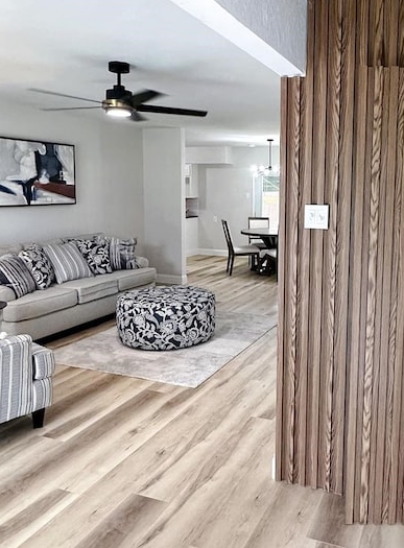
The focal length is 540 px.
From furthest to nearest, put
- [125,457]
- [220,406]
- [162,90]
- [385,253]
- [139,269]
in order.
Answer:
[139,269], [162,90], [220,406], [125,457], [385,253]

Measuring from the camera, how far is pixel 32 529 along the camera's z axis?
8.09 ft

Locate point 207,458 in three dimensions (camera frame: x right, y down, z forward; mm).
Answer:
(34, 1038, 3066)

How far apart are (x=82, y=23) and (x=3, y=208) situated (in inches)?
133

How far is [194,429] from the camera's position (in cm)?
344

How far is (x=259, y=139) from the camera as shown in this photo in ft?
32.3

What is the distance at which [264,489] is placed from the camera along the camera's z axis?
2.74m

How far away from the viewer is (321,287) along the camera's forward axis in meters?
2.61

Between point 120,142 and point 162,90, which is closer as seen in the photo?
point 162,90

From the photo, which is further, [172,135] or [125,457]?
[172,135]

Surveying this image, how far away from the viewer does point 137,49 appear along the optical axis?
368 centimetres

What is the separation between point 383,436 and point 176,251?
6.16 meters

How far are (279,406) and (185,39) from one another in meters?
2.28

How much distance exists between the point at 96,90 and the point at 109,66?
3.85 feet

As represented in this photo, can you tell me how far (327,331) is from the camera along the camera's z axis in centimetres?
262

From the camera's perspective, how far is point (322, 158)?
2.55 meters

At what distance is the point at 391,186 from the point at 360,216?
23 cm

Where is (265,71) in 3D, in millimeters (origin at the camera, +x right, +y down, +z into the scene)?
(503, -1586, 4233)

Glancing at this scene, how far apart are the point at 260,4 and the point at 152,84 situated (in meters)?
3.15

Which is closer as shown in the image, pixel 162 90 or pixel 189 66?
pixel 189 66

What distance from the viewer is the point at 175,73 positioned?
440cm

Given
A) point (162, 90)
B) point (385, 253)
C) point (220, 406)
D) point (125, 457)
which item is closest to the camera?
point (385, 253)

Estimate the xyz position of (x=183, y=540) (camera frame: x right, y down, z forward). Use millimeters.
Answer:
(-77, 1145, 2358)
